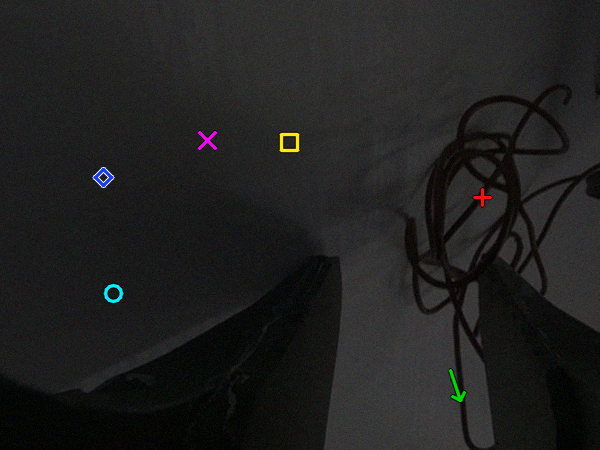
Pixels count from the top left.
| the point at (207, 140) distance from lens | 117 mm |
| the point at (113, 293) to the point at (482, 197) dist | 117 mm |
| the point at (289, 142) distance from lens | 129 mm |
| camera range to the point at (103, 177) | 108 mm |
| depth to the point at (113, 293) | 122 mm |
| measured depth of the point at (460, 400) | 263 mm |
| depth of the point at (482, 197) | 189 mm |
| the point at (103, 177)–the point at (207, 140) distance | 19 mm |
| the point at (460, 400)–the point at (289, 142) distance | 180 mm |
